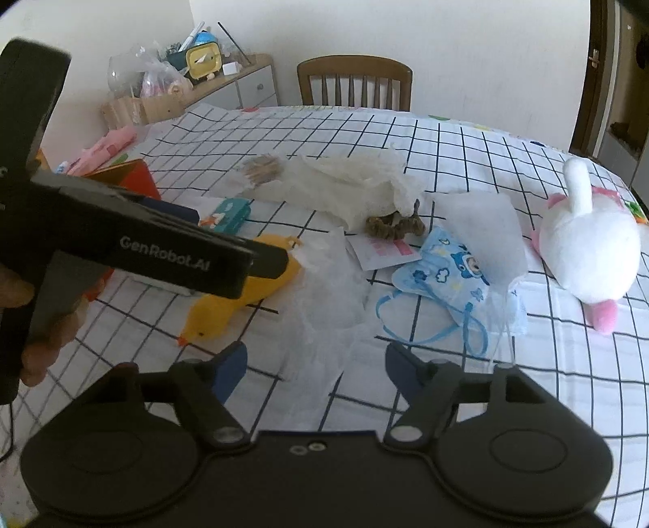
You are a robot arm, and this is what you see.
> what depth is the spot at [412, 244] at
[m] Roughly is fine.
0.25
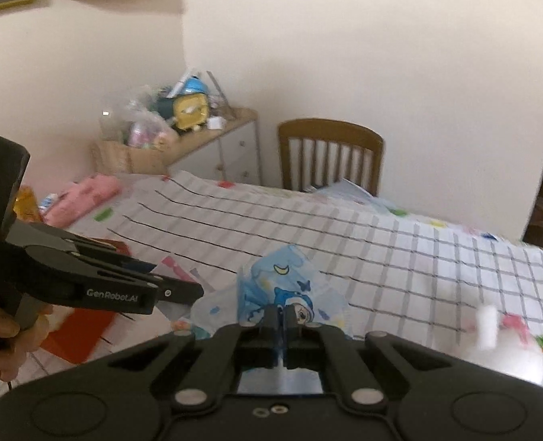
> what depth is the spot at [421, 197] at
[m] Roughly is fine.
1.15
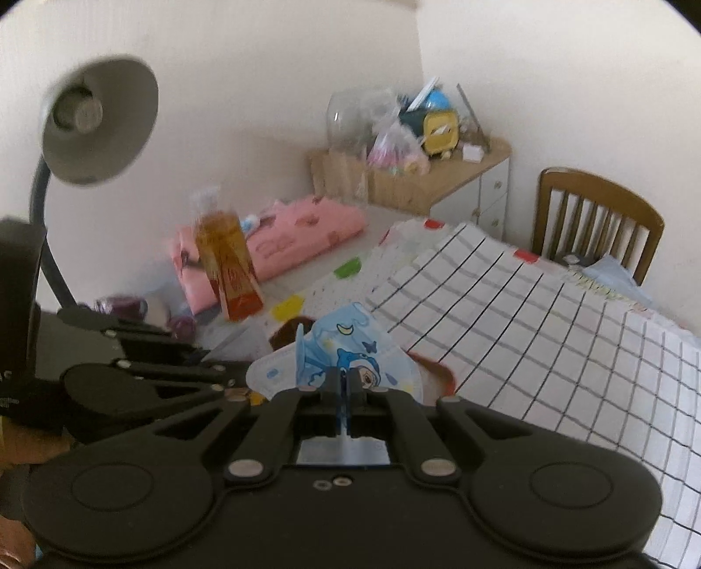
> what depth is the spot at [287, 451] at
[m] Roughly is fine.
0.07
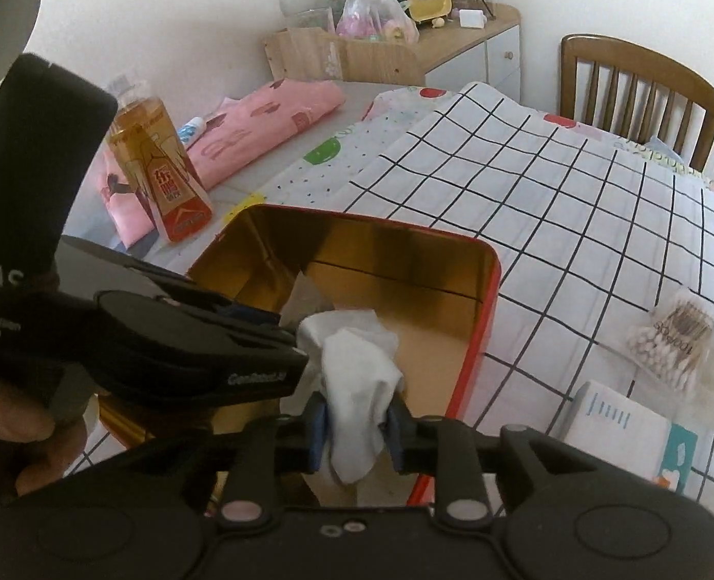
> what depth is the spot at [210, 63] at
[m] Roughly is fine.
0.59
